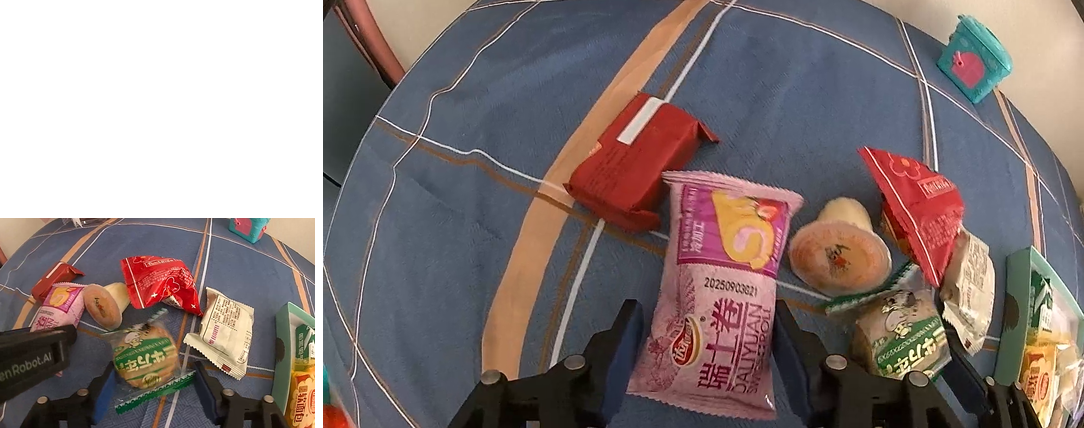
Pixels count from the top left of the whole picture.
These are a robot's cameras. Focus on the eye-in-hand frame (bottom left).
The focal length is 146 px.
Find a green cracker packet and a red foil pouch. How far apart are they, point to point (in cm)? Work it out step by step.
Green cracker packet: at (146, 359), depth ≈ 10.1 cm
Red foil pouch: at (160, 282), depth ≈ 10.8 cm
Offset in the image plane ≈ 5.8 cm
Depth offset = 10.8 - 10.1 = 0.7 cm
Distance = √(offset in the image plane² + depth offset²) = √(5.8² + 0.7²) = 5.8 cm
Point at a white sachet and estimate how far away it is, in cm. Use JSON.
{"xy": [225, 333], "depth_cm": 11.6}
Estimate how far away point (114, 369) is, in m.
0.102
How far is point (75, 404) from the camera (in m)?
0.063
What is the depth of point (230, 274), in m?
0.173
